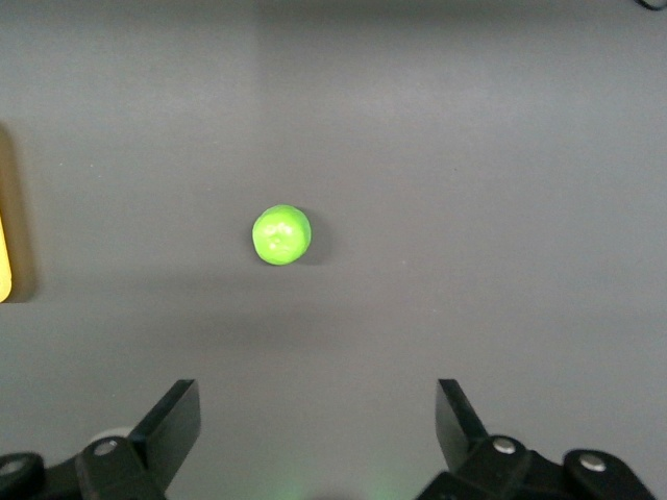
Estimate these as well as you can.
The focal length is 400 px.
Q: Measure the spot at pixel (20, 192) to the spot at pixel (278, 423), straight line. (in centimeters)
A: 50.9 cm
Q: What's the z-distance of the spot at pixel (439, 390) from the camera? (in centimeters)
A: 14.2 cm
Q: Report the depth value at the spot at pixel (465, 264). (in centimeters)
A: 57.6 cm
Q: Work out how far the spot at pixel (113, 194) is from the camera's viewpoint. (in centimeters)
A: 56.2 cm
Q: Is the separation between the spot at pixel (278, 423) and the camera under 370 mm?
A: No
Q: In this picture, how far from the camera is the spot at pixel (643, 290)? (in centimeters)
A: 58.1 cm
